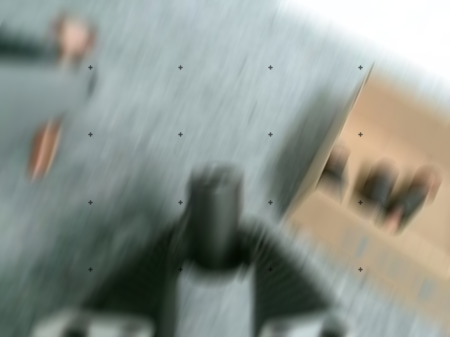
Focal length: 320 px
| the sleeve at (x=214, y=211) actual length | 40 mm. |
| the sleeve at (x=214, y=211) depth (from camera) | 110 mm. |
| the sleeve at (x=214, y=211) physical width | 20 mm. |
